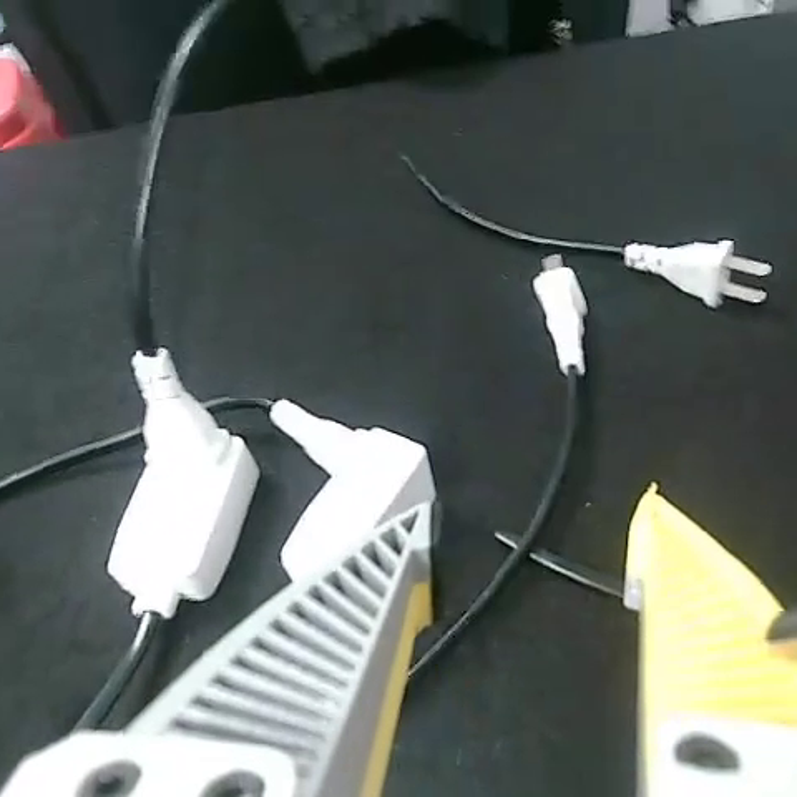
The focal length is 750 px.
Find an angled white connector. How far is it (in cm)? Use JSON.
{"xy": [699, 266], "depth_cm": 28.4}
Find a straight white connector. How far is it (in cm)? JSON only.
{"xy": [558, 294], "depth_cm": 27.9}
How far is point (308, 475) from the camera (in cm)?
25.7
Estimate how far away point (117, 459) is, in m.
0.27
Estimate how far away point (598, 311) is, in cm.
29.8
